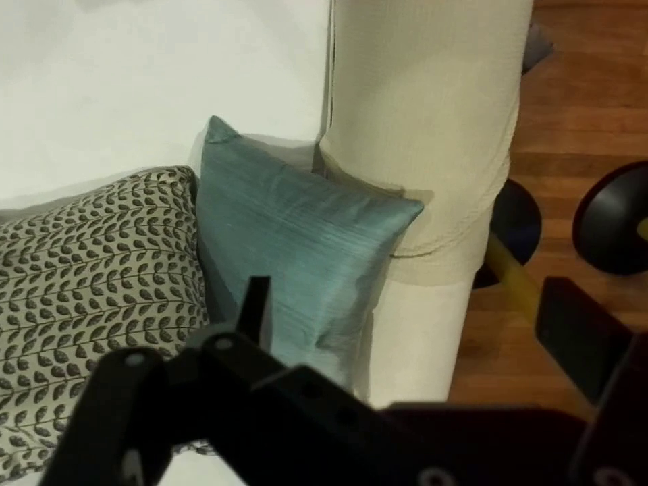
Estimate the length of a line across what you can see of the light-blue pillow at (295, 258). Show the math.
True size ≈ 30.0 cm
Opposite edges: (197, 218), (374, 290)
Size in the image = √((374 − 197)² + (290 − 218)²) = 191 px
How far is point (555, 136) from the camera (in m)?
1.271
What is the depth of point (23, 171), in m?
0.832
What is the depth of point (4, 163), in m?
0.825
